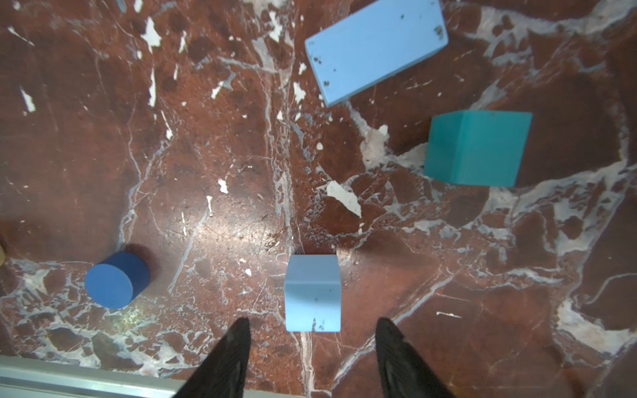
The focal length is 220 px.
Prompt: If the dark blue cylinder at 118,278 rolls and bumps the light blue block at 313,274, does the light blue block at 313,274 get pushed left or right as the camera sees it?
Response: right

Prompt: Which direction, left or right from the camera's perspective, does the dark blue cylinder at 118,278 travel if someone pushes it directly away from the light blue block at 313,274?
Response: left

